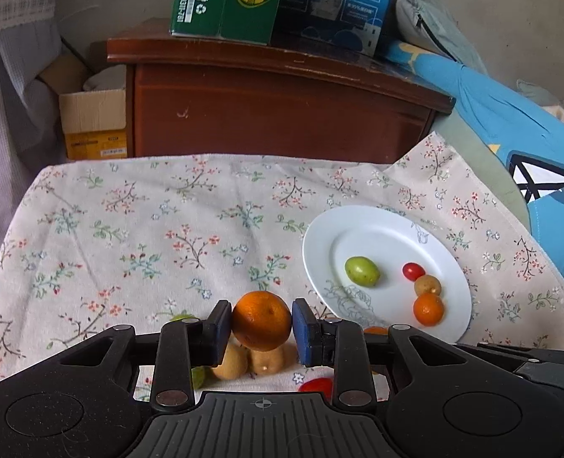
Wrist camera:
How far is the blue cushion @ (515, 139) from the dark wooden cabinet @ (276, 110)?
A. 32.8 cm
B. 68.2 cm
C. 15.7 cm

A. 32.8 cm

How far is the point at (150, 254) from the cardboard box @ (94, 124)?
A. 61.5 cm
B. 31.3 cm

B. 31.3 cm

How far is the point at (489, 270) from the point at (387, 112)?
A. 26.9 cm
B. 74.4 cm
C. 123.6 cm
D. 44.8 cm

A. 26.9 cm

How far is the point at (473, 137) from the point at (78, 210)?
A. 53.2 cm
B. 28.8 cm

A. 53.2 cm

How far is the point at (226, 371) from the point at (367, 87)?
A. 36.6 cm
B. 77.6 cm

A. 36.6 cm

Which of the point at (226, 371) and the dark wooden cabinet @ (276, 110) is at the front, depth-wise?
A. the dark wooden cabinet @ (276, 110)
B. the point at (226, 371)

B. the point at (226, 371)

